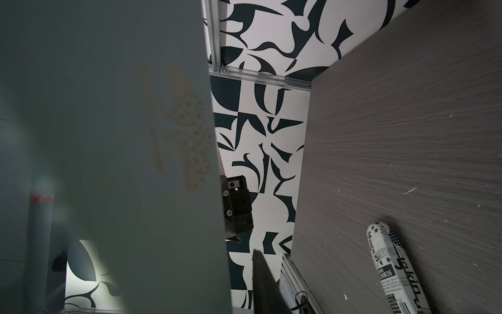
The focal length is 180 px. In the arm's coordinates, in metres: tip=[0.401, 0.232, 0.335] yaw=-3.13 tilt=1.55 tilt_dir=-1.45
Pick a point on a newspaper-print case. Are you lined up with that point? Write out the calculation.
Newspaper-print case: pixel (391, 268)
Going straight down, the gripper lands: right of the picture
Gap right in the picture ≈ -0.160 m
Gap up in the picture ≈ 0.101 m
Picture right, in the arm's axes = (cos(yaw), sin(yaw)) = (cos(-3.13), sin(-3.13)) = (-1.000, -0.012)
Picture up, in the arm's axes = (-sin(yaw), cos(yaw)) = (0.012, -1.000)
Move = gap right × picture right + gap up × picture up = -0.160 × (-1.000, -0.012) + 0.101 × (0.012, -1.000) = (0.161, -0.099) m
Target = tip + move = (0.401, 0.232) + (0.161, -0.099) = (0.562, 0.133) m
Length of the move = √(0.161² + (-0.099)²) = 0.189 m
Lined up (within 0.02 m)? 0.189 ≥ 0.02, so no
